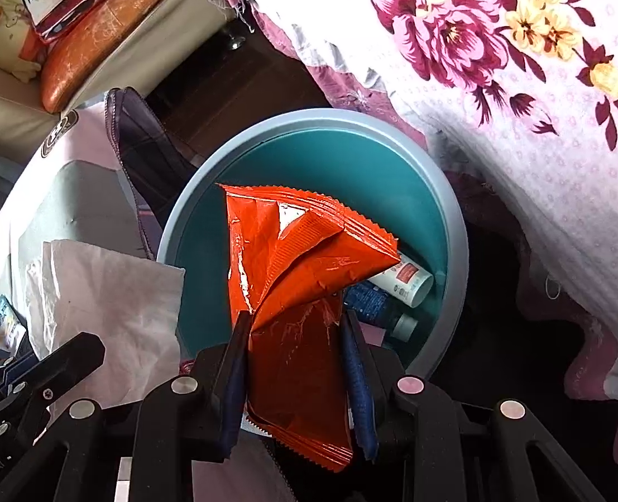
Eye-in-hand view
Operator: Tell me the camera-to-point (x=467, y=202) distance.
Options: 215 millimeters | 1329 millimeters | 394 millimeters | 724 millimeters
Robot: 394 millimeters
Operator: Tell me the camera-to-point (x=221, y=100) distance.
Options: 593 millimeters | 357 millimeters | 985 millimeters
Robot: 985 millimeters
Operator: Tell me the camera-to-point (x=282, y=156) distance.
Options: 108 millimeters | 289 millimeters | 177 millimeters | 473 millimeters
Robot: 289 millimeters
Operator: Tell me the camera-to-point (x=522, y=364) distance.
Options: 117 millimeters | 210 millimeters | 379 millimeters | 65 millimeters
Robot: 379 millimeters
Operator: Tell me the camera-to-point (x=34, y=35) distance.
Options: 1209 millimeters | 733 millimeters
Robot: 733 millimeters
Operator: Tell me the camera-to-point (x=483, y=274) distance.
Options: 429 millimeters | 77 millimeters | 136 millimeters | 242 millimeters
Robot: 429 millimeters
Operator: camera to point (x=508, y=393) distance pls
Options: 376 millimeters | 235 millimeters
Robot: 376 millimeters
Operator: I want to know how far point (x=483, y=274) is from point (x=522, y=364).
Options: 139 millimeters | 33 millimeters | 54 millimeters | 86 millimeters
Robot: 139 millimeters
